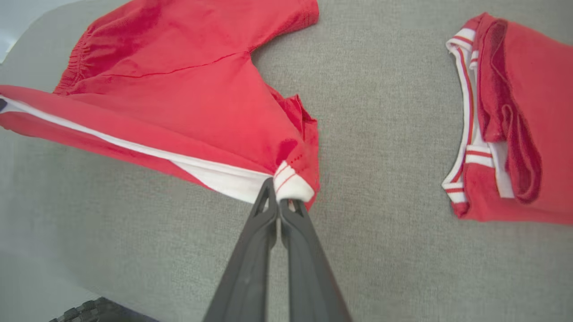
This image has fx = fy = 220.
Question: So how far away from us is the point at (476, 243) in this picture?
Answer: About 166 millimetres.

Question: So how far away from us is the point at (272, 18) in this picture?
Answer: About 244 millimetres.

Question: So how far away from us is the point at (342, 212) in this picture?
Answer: About 189 millimetres.

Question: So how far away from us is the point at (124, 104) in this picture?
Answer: About 232 millimetres.

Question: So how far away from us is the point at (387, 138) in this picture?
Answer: About 196 millimetres.

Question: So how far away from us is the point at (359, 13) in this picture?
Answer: About 246 millimetres.

